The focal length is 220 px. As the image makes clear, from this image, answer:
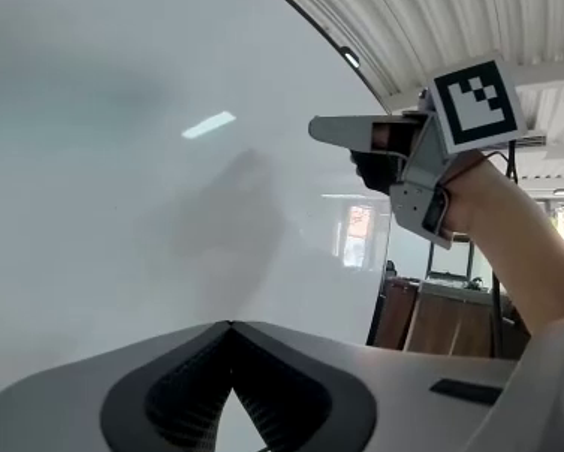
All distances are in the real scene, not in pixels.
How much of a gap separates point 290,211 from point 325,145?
0.518 feet

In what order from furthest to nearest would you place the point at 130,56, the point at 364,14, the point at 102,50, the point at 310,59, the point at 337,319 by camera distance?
the point at 364,14
the point at 337,319
the point at 310,59
the point at 130,56
the point at 102,50

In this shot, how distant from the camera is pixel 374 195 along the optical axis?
23.99 inches

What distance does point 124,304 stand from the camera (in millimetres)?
187

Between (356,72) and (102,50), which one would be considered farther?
(356,72)

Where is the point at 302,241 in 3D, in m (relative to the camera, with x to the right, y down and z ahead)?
(0.035, 0.026, 0.384)

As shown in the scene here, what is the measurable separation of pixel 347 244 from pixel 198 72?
43.5cm

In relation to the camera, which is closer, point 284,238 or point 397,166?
point 397,166

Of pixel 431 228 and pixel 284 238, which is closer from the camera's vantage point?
pixel 431 228

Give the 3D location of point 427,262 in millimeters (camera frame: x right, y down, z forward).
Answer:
(3318, 853, 4910)

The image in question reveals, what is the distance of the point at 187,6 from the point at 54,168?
0.839ft

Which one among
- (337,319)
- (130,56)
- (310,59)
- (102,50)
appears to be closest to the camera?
(102,50)

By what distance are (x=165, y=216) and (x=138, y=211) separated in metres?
0.029

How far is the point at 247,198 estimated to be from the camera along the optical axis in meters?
0.290

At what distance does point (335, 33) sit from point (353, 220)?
1951mm

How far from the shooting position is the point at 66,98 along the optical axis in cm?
12.6

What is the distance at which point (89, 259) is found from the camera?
159 millimetres

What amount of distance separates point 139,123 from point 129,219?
98 millimetres

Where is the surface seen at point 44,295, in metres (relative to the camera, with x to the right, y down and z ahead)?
(-0.205, 0.068, 0.129)

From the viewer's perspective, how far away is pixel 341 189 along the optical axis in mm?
469

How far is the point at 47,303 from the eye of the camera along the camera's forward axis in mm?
131

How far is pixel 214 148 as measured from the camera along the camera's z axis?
0.812 feet

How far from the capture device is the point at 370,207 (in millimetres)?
586
